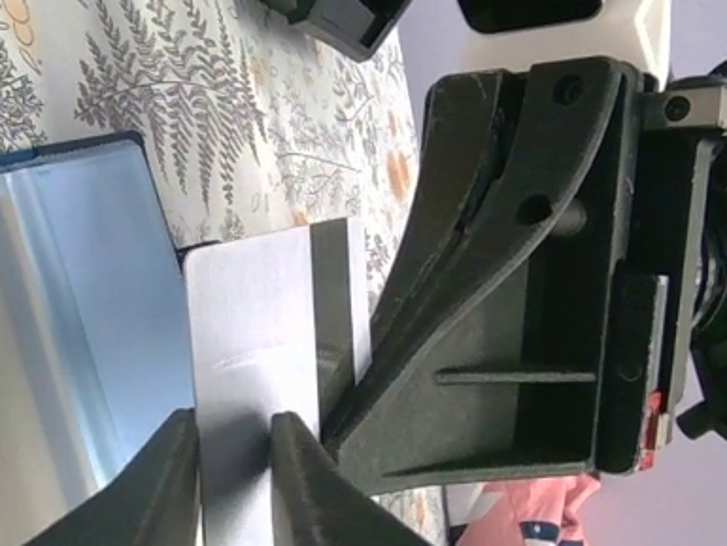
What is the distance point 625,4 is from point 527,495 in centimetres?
43.3

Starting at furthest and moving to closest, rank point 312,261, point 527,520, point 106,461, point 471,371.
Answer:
1. point 527,520
2. point 106,461
3. point 471,371
4. point 312,261

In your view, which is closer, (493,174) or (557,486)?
(493,174)

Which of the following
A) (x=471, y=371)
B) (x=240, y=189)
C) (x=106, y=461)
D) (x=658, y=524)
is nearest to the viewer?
(x=471, y=371)

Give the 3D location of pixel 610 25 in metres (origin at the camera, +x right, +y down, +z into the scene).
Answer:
(0.064, -0.065, 0.231)

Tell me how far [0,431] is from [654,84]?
0.180 metres

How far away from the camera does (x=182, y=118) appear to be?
30.9 cm

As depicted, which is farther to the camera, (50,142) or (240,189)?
(240,189)

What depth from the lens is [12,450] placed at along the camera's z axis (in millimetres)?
170

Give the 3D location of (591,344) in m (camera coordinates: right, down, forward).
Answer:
(0.054, 0.018, 0.205)

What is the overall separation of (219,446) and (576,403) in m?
0.103

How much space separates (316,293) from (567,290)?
79mm

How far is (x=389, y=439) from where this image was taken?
0.555 feet

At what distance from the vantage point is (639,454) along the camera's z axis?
0.204 metres

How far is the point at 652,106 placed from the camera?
21.3 centimetres

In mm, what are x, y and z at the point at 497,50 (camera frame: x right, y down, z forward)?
(38, -65, 249)

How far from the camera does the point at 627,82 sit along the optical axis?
0.677 ft

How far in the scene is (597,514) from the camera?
750 millimetres

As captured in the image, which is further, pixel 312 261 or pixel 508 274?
pixel 508 274

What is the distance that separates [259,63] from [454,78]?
198mm

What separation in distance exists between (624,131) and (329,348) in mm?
95

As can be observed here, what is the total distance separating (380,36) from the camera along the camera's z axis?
476 millimetres

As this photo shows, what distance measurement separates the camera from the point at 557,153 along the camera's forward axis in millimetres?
200
